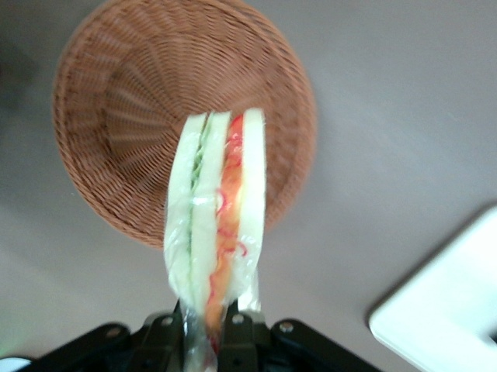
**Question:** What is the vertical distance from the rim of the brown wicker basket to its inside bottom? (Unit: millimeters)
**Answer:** roughly 47 mm

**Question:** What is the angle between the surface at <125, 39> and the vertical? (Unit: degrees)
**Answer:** roughly 30 degrees

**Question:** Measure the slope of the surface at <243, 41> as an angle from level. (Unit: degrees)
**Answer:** roughly 60 degrees

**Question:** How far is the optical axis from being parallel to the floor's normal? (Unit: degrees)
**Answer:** roughly 18 degrees

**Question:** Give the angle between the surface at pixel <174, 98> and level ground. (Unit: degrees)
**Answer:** roughly 4 degrees

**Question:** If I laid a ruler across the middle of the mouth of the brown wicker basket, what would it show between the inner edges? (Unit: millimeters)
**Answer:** roughly 277 mm

